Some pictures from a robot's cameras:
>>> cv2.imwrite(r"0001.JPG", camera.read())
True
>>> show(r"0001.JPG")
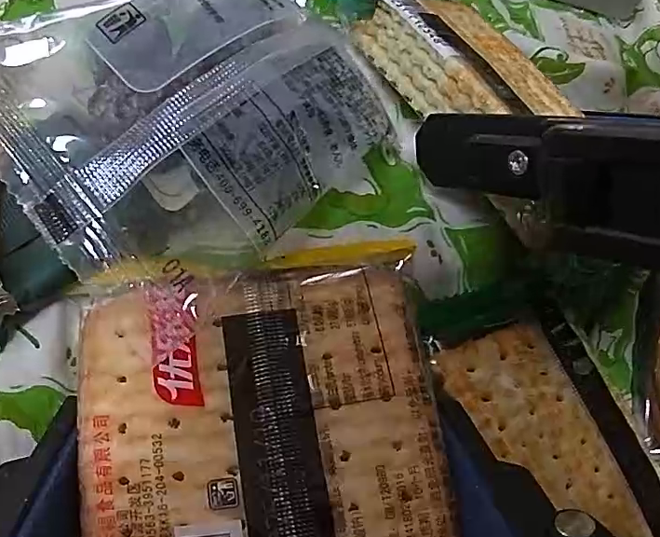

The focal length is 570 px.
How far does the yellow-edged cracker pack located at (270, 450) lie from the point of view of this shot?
about 9.7 centimetres
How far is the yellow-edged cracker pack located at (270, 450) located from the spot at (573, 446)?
about 7.1 centimetres
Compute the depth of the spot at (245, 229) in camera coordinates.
about 11.3 centimetres
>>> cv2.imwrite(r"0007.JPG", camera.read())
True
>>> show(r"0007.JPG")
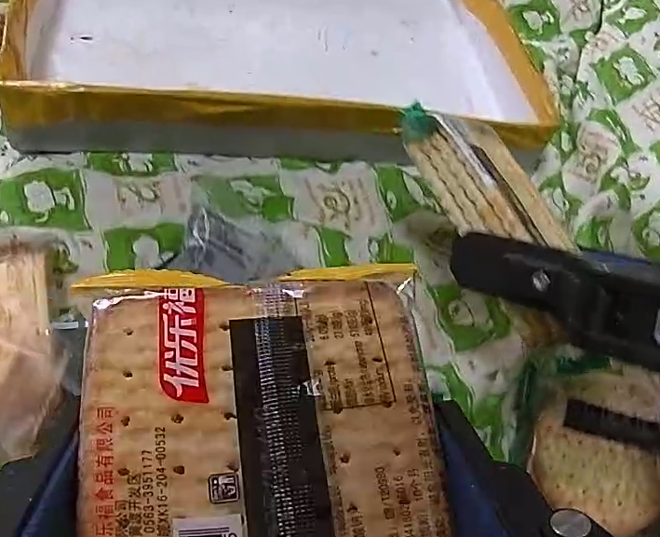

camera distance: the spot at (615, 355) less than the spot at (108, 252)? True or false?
true
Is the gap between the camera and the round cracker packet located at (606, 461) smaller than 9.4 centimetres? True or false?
false
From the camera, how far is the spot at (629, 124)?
about 35.1 centimetres
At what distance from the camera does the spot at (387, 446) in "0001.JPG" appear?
about 10.1 centimetres
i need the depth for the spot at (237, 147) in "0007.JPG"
about 27.0 centimetres
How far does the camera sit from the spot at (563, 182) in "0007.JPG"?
about 32.9 centimetres
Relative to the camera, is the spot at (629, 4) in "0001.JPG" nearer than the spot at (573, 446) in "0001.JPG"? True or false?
false
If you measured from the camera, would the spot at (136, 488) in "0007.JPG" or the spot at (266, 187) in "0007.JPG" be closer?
the spot at (136, 488) in "0007.JPG"
